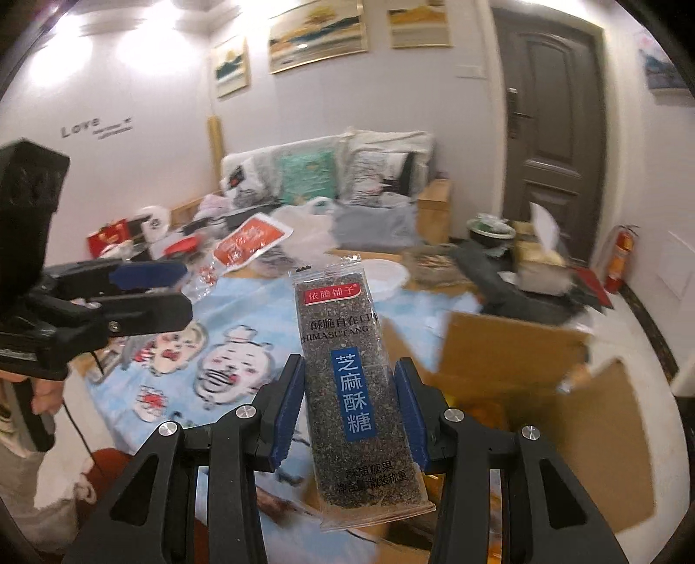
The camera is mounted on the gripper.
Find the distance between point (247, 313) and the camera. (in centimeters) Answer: 52.8 cm.
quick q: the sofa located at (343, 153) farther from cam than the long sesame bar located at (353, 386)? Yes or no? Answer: Yes.
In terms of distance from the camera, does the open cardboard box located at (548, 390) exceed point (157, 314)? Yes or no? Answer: Yes.
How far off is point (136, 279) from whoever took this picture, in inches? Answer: 5.3 in.
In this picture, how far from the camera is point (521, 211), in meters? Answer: 1.605 m.
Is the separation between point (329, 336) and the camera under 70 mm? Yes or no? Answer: No.
